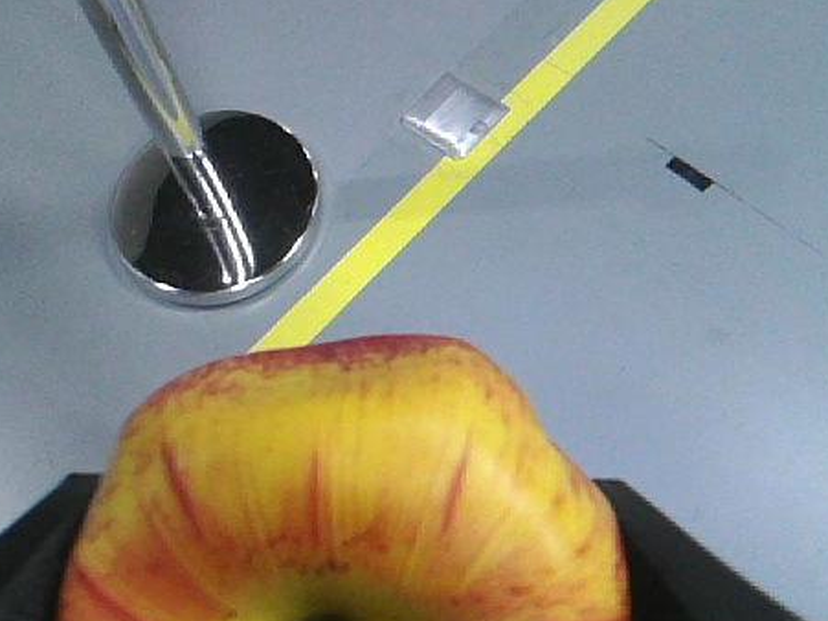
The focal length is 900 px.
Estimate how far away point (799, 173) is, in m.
1.26
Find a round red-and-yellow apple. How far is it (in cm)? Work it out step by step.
Location: (346, 575)
Opposite edges: (70, 561), (623, 561)
Size in the image = 623 − 70 = 553 px
Physical size ≈ 6.0 cm
Depth = focal length × physical size / size in the image = 900 × 6.0 / 553 = 9.8 cm
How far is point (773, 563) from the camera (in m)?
1.05
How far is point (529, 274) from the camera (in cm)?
124.5
